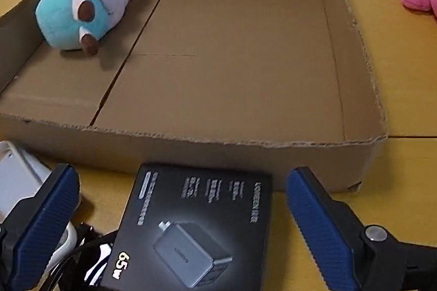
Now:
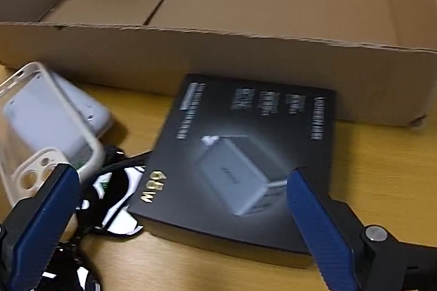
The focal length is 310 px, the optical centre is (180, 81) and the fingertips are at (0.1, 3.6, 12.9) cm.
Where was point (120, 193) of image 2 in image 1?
[94, 264]
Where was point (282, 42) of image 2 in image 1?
[222, 145]
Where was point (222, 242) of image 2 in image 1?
out of view
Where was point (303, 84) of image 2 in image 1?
[245, 170]
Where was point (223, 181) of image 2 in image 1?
[177, 260]
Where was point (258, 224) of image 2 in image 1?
out of view
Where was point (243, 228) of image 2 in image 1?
out of view
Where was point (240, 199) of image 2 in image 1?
[191, 275]
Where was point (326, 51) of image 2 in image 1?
[261, 150]
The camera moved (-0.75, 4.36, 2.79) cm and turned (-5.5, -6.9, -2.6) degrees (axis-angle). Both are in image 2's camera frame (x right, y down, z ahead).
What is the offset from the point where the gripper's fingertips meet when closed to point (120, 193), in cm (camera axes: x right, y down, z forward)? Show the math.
In image 1: (94, 264)
Lens distortion: too large to triangulate
Estimated depth: about 19.7 cm
Right of the camera: about -4.0 cm
Down from the camera: about 7.6 cm
From the fingertips = (right, down, depth) - fingertips = (-4.0, 7.6, 19.7) - (0.1, 3.6, 12.9) = (-4.1, 4.0, 6.8) cm
If I closed now, would that point be between the fingertips? no
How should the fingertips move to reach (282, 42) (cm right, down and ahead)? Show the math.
In image 1: (222, 145)
Lens distortion: small
Without the rotation = (222, 145) rotated by (5.5, 6.9, 2.6) degrees = (258, 118)
Disparity in y = 118 - 42 = 76 px
Pixels from centre = 118 - 81 = 37 px
Depth = (focal length * move down - pixels from centre * move ahead) / disparity = (310 * 4.36 - 37 * 2.79) / 76 = (1351.6 - 103.23) / 76 = 1248.37 / 76 = 16.4 cm
Right of the camera: about 5.7 cm
Down from the camera: about -2.2 cm
From the fingertips = (right, down, depth) - fingertips = (5.7, -2.2, 16.4) - (0.1, 3.6, 12.9) = (5.6, -5.8, 3.5) cm
If I closed now, would that point be between the fingertips? no
